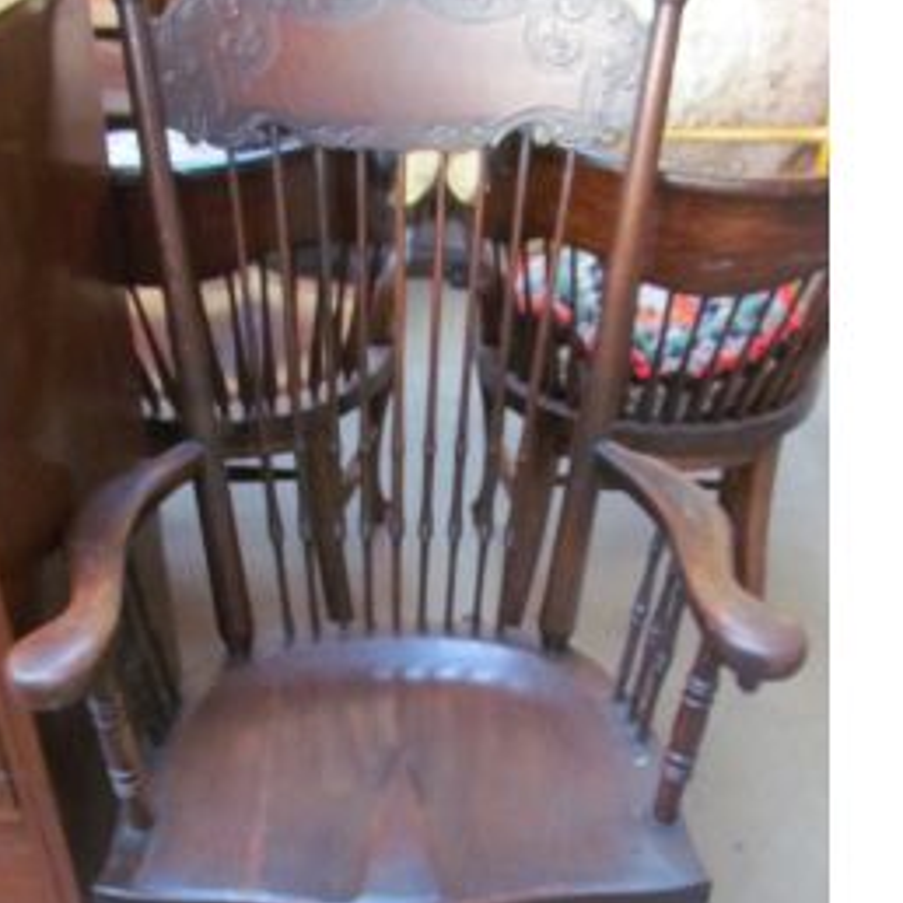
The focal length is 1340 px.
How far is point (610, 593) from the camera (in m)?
2.137
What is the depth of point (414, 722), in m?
1.294
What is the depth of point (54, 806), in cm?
127.0
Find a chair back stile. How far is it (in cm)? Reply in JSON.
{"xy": [180, 302], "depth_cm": 123.0}
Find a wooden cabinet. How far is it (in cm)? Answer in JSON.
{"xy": [26, 481], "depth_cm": 117.5}
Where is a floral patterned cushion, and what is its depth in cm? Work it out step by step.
Position in the image: (659, 316)
Edges: (516, 295), (796, 330)
Apparent span = sqrt((796 - 516)^2 + (330 - 295)^2) = 282 px
Actual span ≈ 35.4 cm
Depth = focal length * actual span / apparent span = 1340 * 35.4 / 282 = 168.2 cm
